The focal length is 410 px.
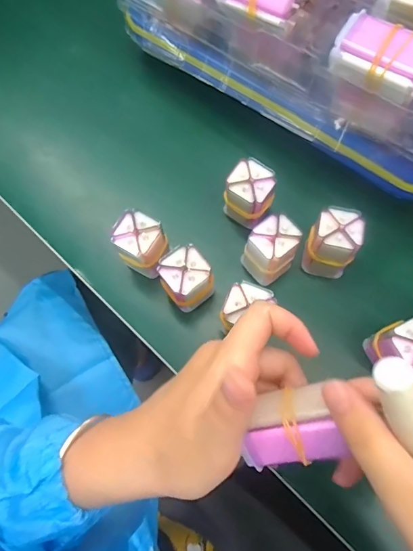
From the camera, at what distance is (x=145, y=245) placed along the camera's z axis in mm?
310

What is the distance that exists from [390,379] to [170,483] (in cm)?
12.2

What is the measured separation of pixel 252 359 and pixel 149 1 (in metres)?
0.326

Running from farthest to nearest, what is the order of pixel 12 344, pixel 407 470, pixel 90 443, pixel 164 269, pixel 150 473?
pixel 12 344 → pixel 164 269 → pixel 90 443 → pixel 150 473 → pixel 407 470

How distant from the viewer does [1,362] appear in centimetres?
48.9

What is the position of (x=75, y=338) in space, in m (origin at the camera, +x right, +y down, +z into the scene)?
(-0.170, 0.082, 0.533)

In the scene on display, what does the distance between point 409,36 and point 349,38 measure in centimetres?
3.5

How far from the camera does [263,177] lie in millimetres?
321

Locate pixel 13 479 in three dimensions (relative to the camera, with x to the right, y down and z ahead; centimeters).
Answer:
(-11.0, 11.7, 23.4)

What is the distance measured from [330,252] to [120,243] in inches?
6.31

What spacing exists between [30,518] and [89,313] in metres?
0.346

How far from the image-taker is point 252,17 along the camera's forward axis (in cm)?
28.9

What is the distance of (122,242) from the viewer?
314 mm

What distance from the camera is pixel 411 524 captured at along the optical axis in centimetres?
16.7

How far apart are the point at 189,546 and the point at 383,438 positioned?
25.5 centimetres

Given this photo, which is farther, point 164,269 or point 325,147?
point 325,147

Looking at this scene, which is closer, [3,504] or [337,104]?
[3,504]

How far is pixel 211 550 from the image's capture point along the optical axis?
36.3 cm

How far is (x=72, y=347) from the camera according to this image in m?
0.524

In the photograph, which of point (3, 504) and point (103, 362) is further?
point (103, 362)

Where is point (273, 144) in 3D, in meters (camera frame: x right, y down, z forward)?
(0.074, -0.143, 0.449)

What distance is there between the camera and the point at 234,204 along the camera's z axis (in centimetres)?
33.9

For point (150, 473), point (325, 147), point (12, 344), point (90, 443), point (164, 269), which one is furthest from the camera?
point (12, 344)
